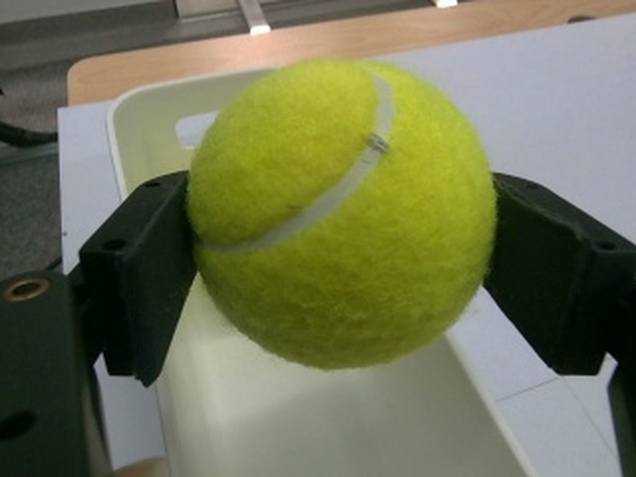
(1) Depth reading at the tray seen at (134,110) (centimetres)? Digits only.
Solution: 21.2
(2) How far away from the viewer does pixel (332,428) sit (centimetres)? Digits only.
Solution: 20.7
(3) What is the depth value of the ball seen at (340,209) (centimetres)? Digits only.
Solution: 7.7
